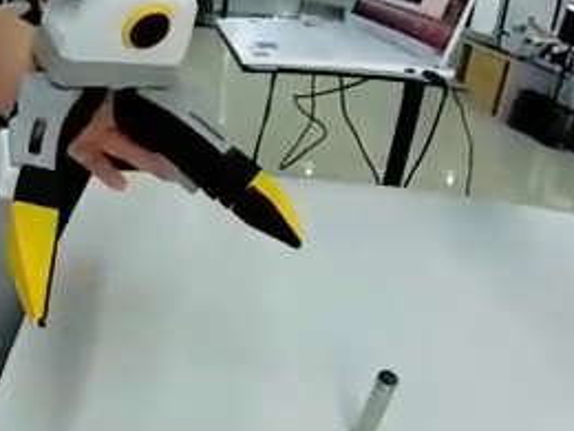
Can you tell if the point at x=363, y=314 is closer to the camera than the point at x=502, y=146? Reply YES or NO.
YES
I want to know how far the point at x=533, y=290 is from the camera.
0.425m from the camera.
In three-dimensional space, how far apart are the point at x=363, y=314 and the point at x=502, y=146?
About 4.242m apart.
